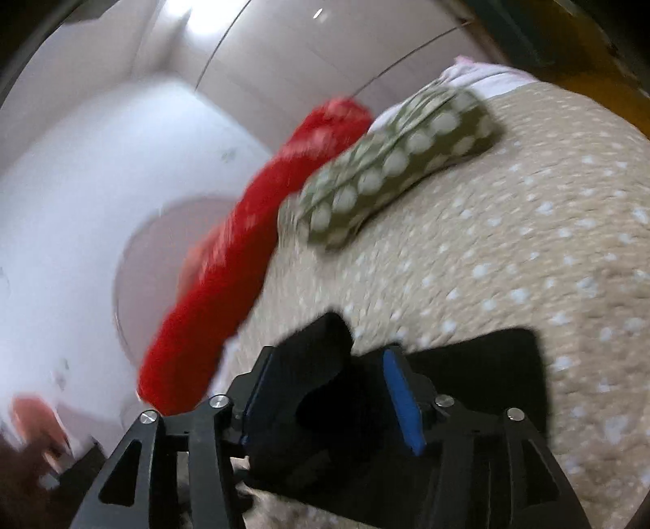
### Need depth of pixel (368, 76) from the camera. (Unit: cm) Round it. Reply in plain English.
The camera is separated from pixel (368, 76) by 139 centimeters.

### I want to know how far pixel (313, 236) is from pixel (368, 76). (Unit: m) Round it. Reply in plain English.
Pixel (368, 76) lies at a distance from pixel (313, 236) of about 1.84 meters.

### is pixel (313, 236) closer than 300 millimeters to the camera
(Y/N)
N.

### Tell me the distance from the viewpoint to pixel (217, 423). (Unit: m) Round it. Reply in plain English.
The range from the camera to pixel (217, 423) is 0.07 meters.

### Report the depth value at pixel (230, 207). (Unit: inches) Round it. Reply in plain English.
The camera is separated from pixel (230, 207) by 70 inches.

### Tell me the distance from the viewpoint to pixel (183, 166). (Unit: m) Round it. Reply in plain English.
The distance between the lens and pixel (183, 166) is 1.59 meters.

